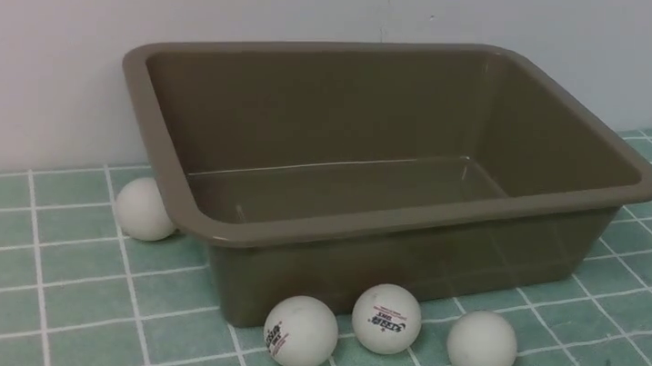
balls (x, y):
x=386, y=320
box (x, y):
x=398, y=219
